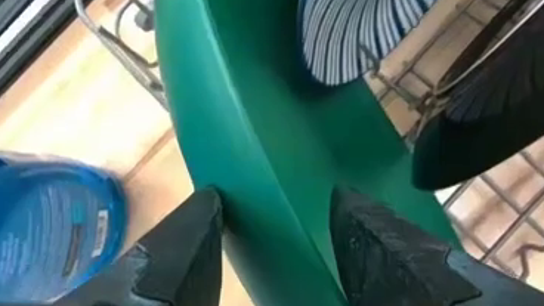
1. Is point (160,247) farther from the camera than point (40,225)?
No.
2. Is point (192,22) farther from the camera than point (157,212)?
No.
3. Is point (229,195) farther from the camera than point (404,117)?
No.
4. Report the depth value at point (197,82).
10.8 centimetres.
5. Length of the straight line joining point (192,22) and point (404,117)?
28.0 centimetres.
